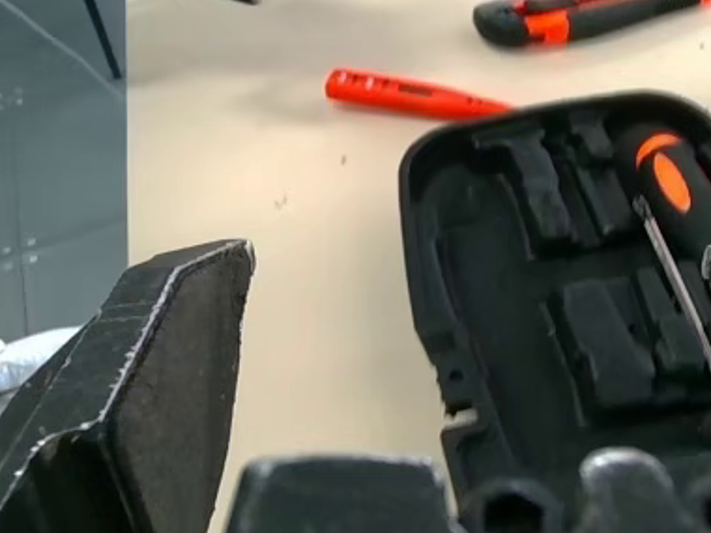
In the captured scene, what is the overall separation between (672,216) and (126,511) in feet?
0.85

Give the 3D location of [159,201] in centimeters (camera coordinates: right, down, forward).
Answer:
(-8.8, -3.0, 35.0)

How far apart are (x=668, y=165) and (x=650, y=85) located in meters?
0.09

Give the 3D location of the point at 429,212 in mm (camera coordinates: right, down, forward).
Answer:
(31, -22, 303)

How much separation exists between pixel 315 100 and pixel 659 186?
17.6cm

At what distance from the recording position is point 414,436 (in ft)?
0.86

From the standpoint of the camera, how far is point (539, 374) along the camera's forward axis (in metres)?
0.26

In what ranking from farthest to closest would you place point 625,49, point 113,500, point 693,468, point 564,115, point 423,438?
point 625,49 → point 564,115 → point 423,438 → point 693,468 → point 113,500

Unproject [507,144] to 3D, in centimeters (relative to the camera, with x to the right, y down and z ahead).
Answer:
(6.5, -5.2, 31.1)

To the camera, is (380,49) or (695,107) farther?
(380,49)

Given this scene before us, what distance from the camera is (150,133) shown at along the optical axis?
14.95 inches

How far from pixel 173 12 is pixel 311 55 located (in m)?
0.10

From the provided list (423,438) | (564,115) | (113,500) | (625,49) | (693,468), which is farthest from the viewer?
(625,49)

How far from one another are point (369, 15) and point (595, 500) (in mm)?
401

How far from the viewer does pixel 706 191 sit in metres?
0.28

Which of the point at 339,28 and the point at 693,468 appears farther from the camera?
the point at 339,28

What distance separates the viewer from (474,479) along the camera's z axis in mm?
228

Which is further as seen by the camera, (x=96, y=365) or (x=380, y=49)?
(x=380, y=49)

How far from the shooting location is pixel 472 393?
24.2cm

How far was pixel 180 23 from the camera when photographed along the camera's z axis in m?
0.43

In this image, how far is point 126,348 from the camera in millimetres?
68

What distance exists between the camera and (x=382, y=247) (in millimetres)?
316

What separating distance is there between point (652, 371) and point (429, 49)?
0.22 metres
